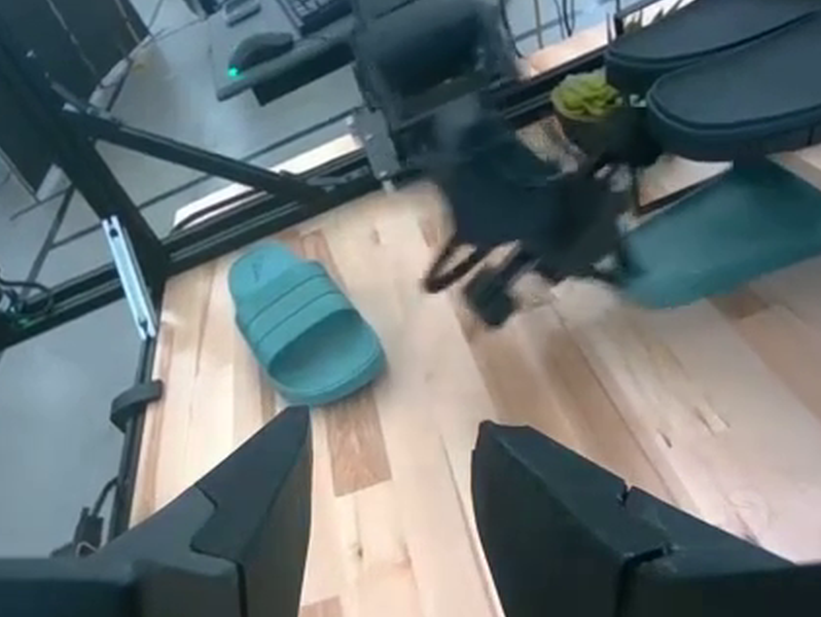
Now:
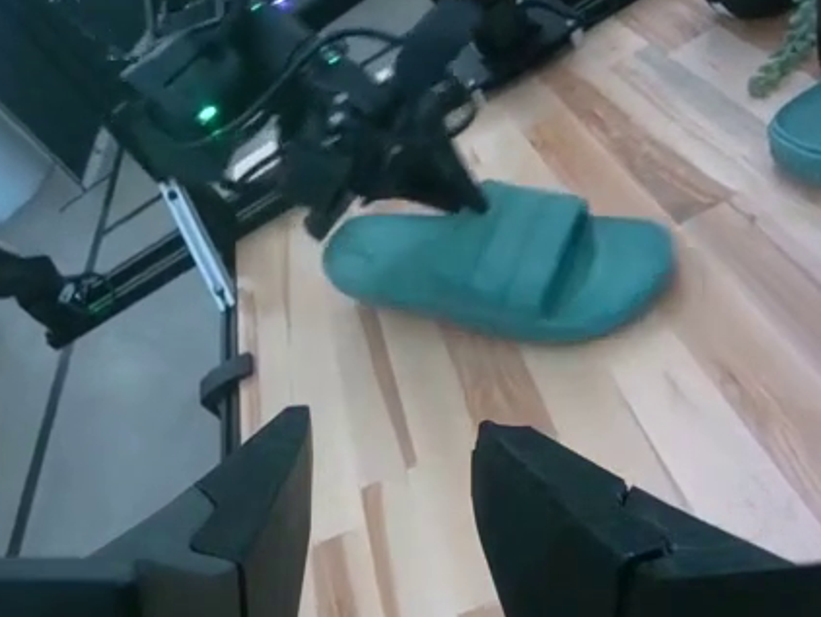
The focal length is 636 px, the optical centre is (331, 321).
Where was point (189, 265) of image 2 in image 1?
[120, 295]
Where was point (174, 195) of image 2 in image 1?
[114, 232]
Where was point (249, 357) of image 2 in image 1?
[160, 383]
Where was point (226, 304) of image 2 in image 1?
[148, 334]
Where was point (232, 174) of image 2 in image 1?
[173, 217]
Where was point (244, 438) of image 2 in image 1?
[142, 453]
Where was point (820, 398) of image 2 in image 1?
hidden
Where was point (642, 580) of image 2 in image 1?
on the gripper
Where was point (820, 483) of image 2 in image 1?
hidden
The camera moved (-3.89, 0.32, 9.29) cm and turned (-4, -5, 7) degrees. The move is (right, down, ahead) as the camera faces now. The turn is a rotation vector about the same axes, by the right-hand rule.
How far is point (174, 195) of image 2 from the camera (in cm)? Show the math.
In image 1: (114, 232)
Lens distortion: small
Without the rotation = (114, 232) rotated by (4, 5, -7) degrees = (161, 213)
Parallax in y = 213 - 195 = 18 px
Pixels from centre = 213 - 321 = -108 px
Depth = (focal length * move down - pixels from centre * move ahead) / parallax = (636 * 0.32 - (-108) * 9.29) / 18 = (203.52 - (-1003.32)) / 18 = 1206.84 / 18 = 67.0 cm
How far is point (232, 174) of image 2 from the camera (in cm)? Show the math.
In image 1: (173, 217)
Lens distortion: small
Without the rotation = (173, 217) rotated by (4, 5, -7) degrees = (215, 190)
Parallax in x = 215 - 232 = -17 px
Pixels from centre = 215 - 331 = -116 px
Depth = (focal length * move right - pixels from centre * move ahead) / parallax = (636 * (-3.89) - (-116) * 9.29) / (-17) = (-2474.04 - (-1077.64)) / (-17) = -1396.4 / (-17) = 82.1 cm
